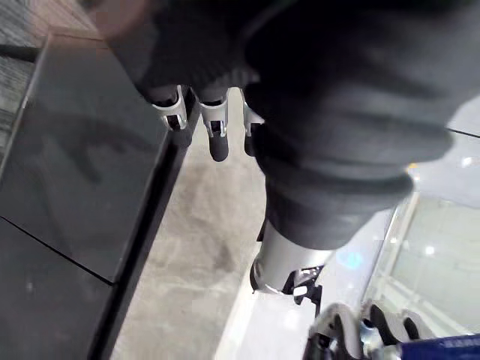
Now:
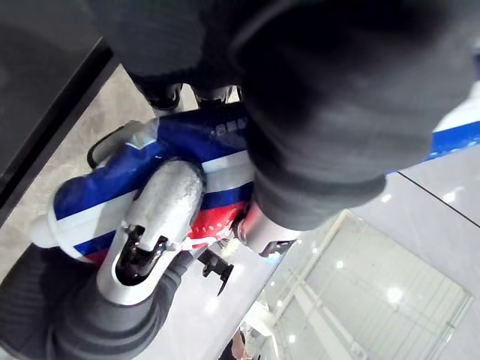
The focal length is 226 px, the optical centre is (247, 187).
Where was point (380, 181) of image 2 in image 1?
on the gripper
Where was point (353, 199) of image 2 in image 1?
on the gripper
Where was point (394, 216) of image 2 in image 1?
out of view
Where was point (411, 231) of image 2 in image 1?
out of view
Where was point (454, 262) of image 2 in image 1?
out of view
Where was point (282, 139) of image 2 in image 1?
on the gripper
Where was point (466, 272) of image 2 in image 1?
out of view
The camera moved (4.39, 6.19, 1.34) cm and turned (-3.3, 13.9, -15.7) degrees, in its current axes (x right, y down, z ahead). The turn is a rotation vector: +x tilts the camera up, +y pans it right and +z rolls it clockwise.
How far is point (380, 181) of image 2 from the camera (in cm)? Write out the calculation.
Match in image 1: it moves with the camera, so can't triangulate
Depth by eye ≈ 6.6 cm
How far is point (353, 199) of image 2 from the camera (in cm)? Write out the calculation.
Match in image 1: it moves with the camera, so can't triangulate
Depth by eye ≈ 6.8 cm
